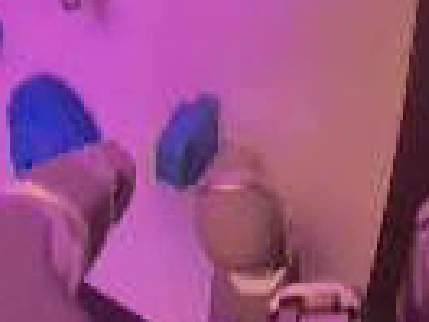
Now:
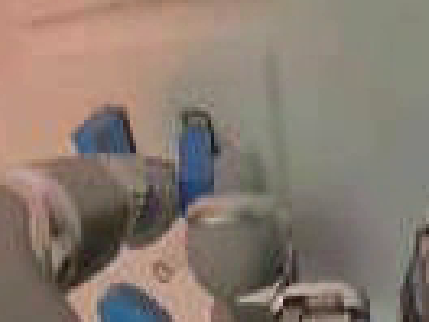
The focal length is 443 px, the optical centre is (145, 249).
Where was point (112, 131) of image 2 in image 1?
out of view
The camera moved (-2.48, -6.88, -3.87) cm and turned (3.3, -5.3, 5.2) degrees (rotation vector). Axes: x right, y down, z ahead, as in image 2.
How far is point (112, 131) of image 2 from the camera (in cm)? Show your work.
In image 1: out of view, so can't triangulate
Depth by eye ~ 15.4 cm
